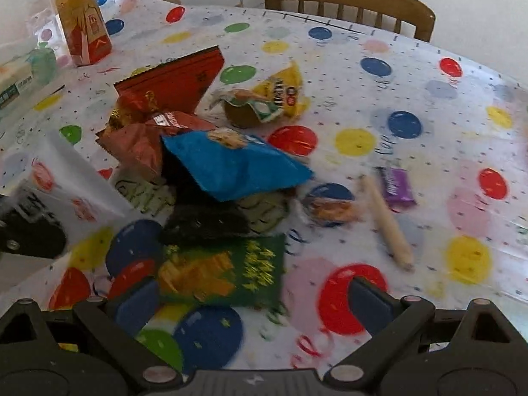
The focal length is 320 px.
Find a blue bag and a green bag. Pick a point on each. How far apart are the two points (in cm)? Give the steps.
Blue bag: at (231, 162), depth ≈ 18.0 cm
Green bag: at (223, 268), depth ≈ 19.0 cm
Difference across the image ≈ 6.3 cm
Depth difference = 19.0 - 18.0 = 1.0 cm
Total distance = √(difference across the image² + depth difference²) = √(6.3² + 1.0²) = 6.4 cm
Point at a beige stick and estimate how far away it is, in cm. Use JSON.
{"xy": [385, 218], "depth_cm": 21.2}
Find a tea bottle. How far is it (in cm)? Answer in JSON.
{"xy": [80, 21], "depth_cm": 38.1}
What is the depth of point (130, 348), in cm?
6.4
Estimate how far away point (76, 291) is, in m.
0.192
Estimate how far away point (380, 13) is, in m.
0.649
